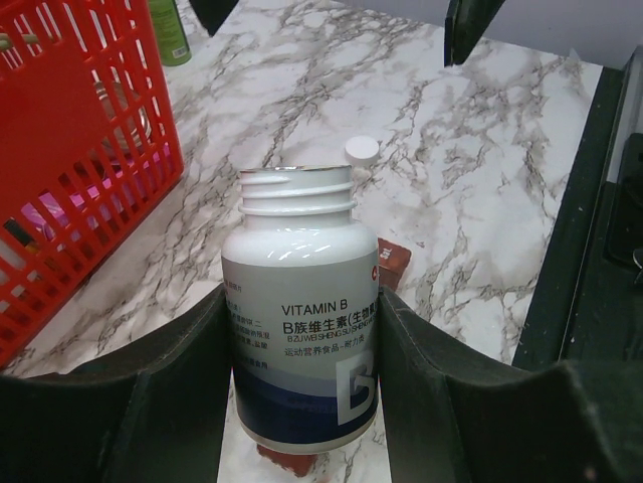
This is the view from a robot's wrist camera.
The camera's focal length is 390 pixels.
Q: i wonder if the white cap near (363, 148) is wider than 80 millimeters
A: no
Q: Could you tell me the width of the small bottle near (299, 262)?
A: around 43 millimeters
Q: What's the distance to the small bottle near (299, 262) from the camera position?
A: around 102 millimeters
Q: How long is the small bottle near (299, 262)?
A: around 84 millimeters
